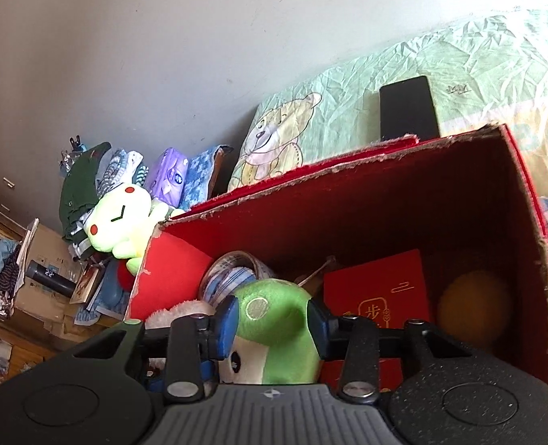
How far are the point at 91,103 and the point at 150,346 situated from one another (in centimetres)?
81.0

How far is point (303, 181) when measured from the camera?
0.586 ft

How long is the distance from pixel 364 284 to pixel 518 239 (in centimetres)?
11.4

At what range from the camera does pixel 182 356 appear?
69 mm

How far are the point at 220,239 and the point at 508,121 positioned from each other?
12.57 inches

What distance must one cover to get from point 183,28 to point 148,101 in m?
0.23

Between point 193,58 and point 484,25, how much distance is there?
0.54m

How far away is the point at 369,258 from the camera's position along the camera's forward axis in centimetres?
23.4

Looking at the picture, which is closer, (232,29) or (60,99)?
(232,29)

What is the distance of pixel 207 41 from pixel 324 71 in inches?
9.05

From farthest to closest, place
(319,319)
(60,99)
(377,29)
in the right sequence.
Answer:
(60,99) → (377,29) → (319,319)

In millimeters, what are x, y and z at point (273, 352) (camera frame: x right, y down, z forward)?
(0, 73, 157)

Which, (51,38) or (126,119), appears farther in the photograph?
(126,119)

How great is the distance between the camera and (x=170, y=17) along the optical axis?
17.46 inches

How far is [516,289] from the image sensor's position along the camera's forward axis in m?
0.13

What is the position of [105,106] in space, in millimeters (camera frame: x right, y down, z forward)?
(-442, -308, 659)

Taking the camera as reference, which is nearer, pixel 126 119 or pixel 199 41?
pixel 199 41

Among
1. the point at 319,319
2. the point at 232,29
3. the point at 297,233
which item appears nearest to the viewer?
the point at 319,319

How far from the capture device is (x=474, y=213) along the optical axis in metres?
0.16

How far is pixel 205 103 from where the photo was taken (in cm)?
62.5

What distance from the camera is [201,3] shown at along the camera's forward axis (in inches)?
16.35

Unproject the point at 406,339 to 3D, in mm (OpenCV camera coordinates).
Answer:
(40, 35, 80)

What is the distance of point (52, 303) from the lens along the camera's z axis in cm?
89.4
